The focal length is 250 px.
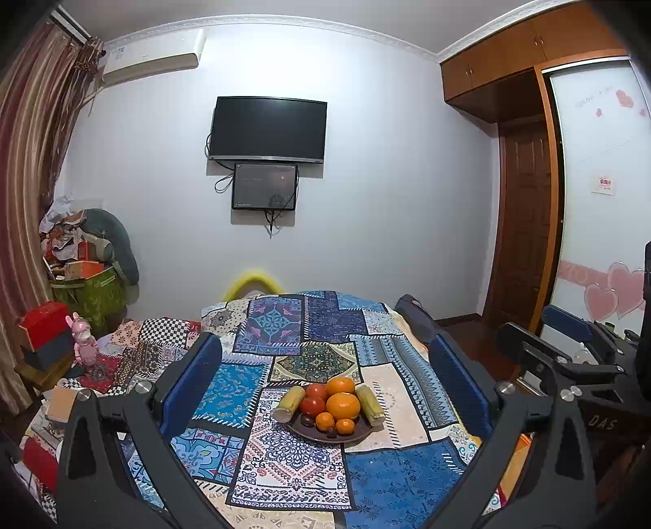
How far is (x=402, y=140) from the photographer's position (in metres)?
1.660

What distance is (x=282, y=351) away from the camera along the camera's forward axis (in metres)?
0.690

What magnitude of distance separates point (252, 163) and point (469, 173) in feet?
5.896

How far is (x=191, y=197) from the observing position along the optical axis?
4.616 ft

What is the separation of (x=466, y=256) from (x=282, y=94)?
6.635 feet

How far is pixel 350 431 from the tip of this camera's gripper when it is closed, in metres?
0.372

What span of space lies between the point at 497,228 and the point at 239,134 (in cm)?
231.4

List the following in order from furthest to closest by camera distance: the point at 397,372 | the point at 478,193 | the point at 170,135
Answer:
the point at 478,193 → the point at 170,135 → the point at 397,372

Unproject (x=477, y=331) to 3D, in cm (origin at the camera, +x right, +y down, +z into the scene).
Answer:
(144.2, 66.2, 201.3)

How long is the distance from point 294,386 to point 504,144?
2.601 m

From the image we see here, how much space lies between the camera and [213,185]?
4.689ft

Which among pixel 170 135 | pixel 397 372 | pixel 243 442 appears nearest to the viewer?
pixel 243 442

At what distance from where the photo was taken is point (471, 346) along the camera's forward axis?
1801mm

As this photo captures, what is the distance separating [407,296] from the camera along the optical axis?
1.931 meters

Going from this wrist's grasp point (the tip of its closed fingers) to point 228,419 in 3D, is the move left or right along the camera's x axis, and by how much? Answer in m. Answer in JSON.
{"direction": "left", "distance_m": 0.191}

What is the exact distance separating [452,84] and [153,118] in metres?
2.338

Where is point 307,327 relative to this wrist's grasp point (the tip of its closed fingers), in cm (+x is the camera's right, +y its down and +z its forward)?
(-6.0, 17.5, 65.4)

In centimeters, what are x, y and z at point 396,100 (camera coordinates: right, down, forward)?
(53.9, -124.5, 158.2)

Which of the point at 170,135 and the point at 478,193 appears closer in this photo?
the point at 170,135

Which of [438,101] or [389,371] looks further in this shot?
[438,101]

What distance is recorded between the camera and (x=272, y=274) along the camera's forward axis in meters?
1.645

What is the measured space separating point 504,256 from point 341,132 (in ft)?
5.887

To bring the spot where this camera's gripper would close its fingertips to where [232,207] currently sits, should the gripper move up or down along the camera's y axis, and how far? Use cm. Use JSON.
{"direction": "up", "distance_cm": 37.1}

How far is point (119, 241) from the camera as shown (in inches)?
47.00

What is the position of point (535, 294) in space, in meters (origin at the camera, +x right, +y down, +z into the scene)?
(1.733, 0.265, 1.528)

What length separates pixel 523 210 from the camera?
5.418 ft

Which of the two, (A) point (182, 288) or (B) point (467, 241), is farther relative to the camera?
(B) point (467, 241)
